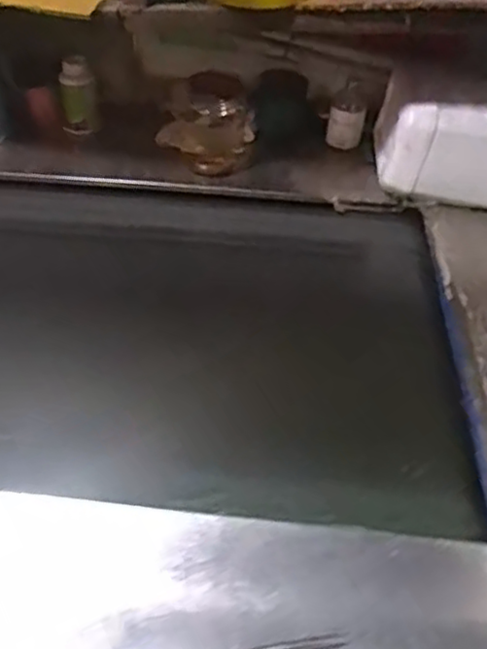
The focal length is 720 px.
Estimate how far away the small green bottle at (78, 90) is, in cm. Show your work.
Opposite edges: (73, 55), (84, 135)
True size ≈ 11.4 cm
Size in pixels = sqrt((84 - 73)^2 + (135 - 55)^2) = 81 px
Depth = focal length * true size / size in pixels = 720 * 11.4 / 81 = 101.3 cm
